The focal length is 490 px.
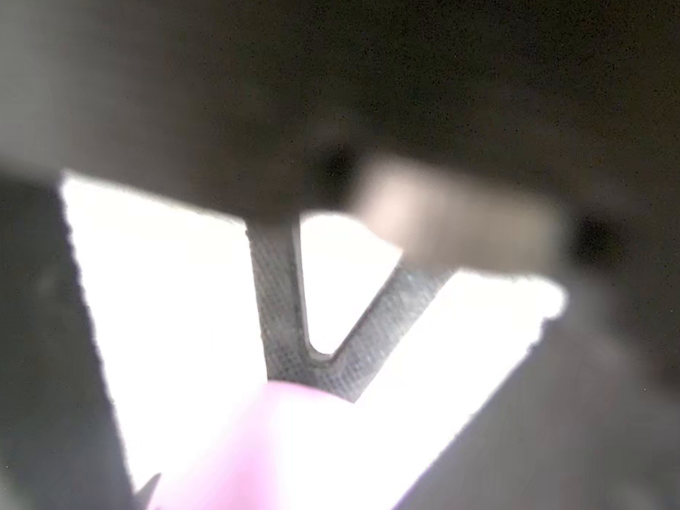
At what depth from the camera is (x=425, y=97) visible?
1.19 inches

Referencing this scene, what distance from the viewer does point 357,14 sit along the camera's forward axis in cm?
2.9

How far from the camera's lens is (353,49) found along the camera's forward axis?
0.030 m

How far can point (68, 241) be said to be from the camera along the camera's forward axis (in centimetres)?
4.9

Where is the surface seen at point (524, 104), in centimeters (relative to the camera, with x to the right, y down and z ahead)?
(1.1, -0.9, 2.9)

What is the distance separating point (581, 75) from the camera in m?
0.028

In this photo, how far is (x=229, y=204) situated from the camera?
37mm

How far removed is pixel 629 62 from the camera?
1.11 inches

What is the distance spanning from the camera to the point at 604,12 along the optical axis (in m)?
0.027

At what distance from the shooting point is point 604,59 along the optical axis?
0.028m
